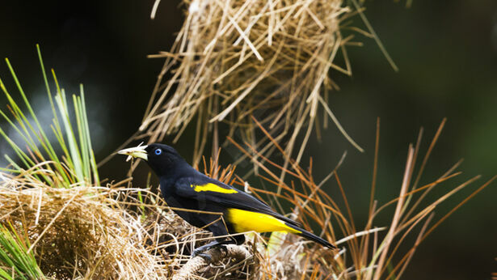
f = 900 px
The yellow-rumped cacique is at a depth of 93.3 centimetres.
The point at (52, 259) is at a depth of 72.6 centimetres.
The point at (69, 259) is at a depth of 72.6 centimetres.
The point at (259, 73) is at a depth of 124.8 centimetres.
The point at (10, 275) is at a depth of 69.7 centimetres.
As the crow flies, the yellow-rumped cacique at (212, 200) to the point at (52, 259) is 25.4 centimetres.
